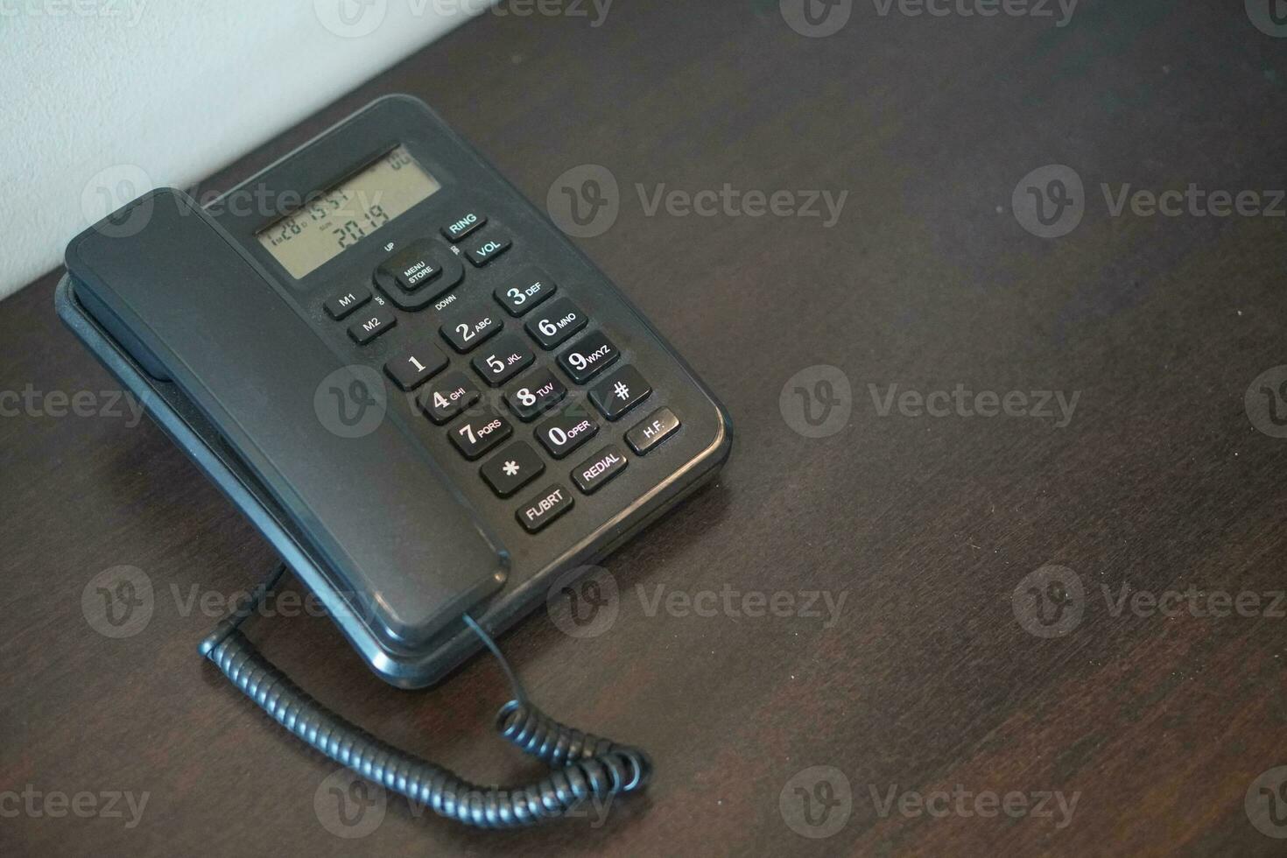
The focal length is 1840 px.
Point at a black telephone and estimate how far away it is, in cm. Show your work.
Position in the image: (400, 404)
Edges: (184, 193), (643, 780)
Span in the image = sqrt((643 - 184)^2 + (780 - 193)^2) = 745 px
True span ≈ 22.1 cm
Depth = focal length * true span / span in the image = 1840 * 22.1 / 745 = 54.6 cm
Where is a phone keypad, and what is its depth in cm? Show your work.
Position in the image: (503, 364)
Edges: (388, 259), (624, 472)
Span in the image = sqrt((624 - 388)^2 + (472 - 259)^2) = 318 px
True span ≈ 9.6 cm
Depth = focal length * true span / span in the image = 1840 * 9.6 / 318 = 55.5 cm
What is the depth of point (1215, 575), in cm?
55.0
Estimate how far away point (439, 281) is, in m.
0.568
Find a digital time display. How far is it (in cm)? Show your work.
Position in the image: (348, 213)
Edges: (273, 256), (424, 169)
Span in the image = sqrt((424 - 273)^2 + (256 - 169)^2) = 174 px
True span ≈ 5.5 cm
Depth = focal length * true span / span in the image = 1840 * 5.5 / 174 = 58.2 cm
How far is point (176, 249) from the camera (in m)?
0.551
